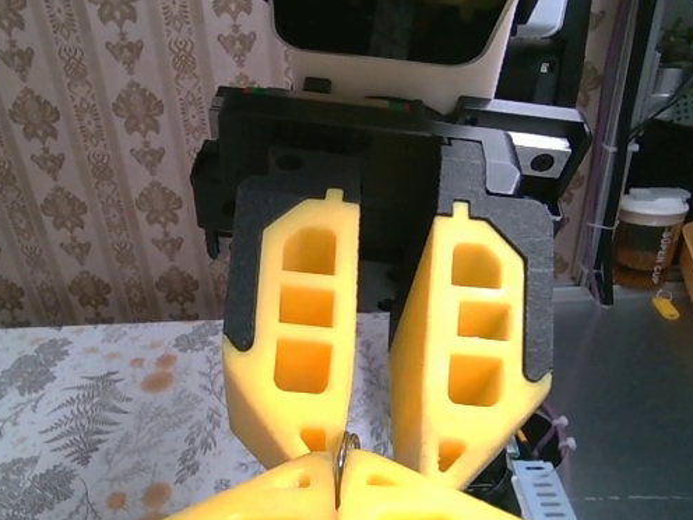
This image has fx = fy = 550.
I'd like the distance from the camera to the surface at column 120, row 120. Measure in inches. 28.1
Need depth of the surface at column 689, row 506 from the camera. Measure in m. 0.493
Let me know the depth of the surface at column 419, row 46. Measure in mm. 121
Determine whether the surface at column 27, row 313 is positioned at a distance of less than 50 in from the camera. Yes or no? Yes.
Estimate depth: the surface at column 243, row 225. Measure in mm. 116
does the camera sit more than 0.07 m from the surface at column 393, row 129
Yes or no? Yes.
